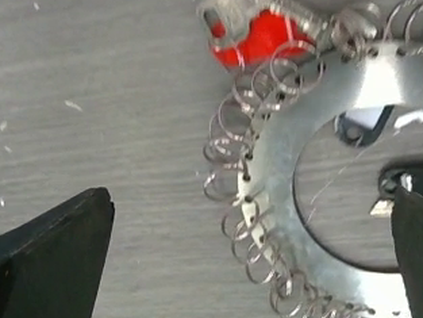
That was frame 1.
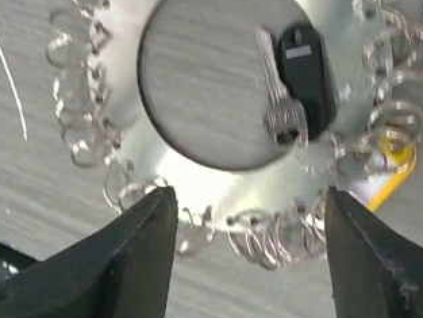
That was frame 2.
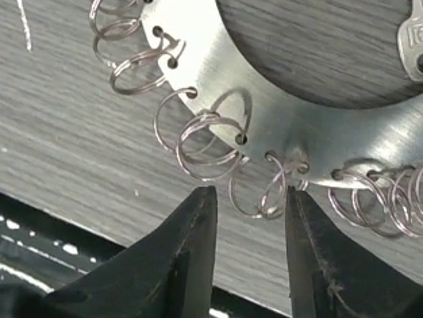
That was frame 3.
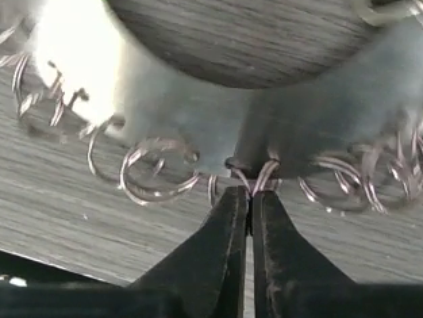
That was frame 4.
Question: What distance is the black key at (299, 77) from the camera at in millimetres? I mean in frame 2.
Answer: 216 mm

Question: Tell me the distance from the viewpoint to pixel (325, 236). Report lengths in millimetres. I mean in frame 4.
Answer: 163 mm

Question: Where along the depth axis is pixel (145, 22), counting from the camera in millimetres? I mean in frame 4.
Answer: 143 mm

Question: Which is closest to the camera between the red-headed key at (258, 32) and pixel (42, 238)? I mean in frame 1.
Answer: pixel (42, 238)

